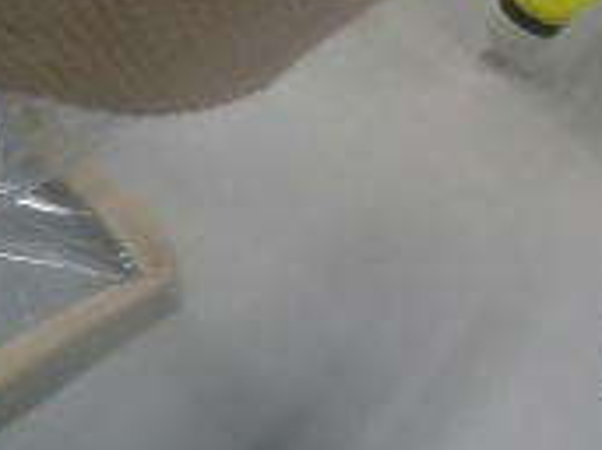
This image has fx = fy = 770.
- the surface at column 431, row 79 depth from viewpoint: 29.7 centimetres
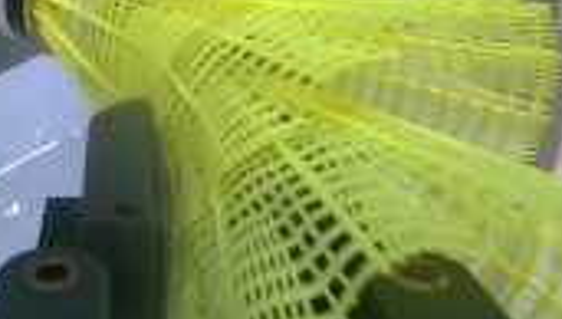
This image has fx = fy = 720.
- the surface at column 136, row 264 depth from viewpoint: 7.7 centimetres
